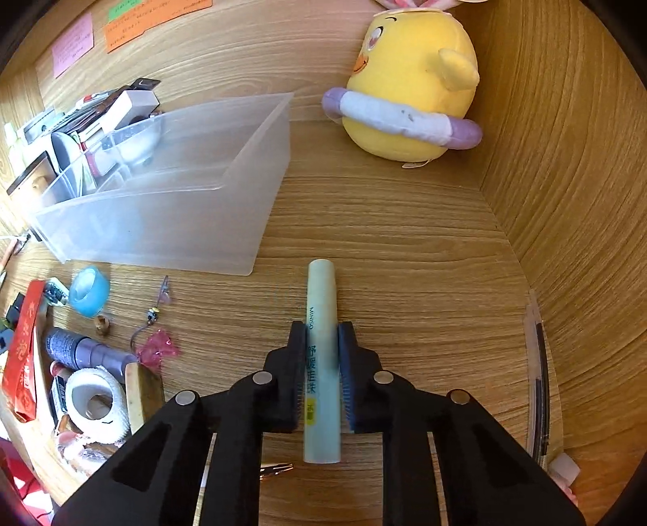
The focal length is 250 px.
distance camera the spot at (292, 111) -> around 0.306 m
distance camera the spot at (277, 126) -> around 0.155 m
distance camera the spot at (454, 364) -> around 0.114 m
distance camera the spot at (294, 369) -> around 0.083 m
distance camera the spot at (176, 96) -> around 0.269 m
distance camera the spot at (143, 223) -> around 0.118 m
